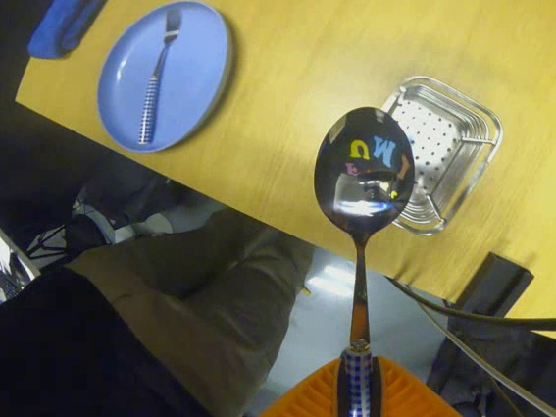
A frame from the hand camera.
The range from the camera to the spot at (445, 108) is 248mm.
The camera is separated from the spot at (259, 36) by 298mm.
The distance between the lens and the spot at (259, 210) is 348mm.
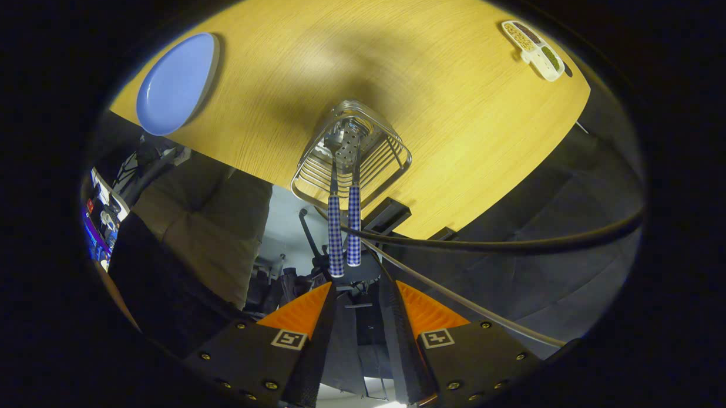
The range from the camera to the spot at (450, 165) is 297mm.
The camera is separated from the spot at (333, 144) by 238mm.
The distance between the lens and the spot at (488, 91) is 190mm.
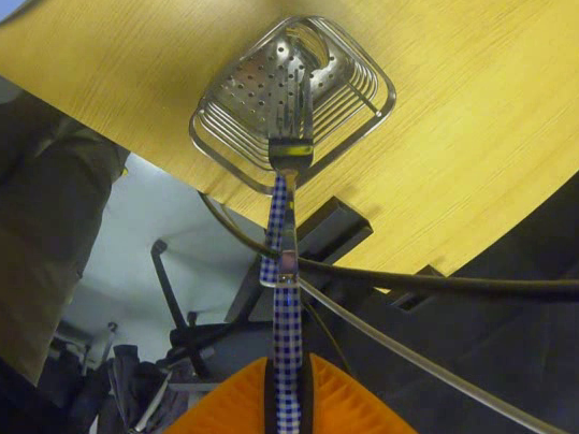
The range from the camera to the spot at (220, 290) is 1426mm.
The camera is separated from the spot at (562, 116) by 281mm.
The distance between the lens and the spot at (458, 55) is 242mm.
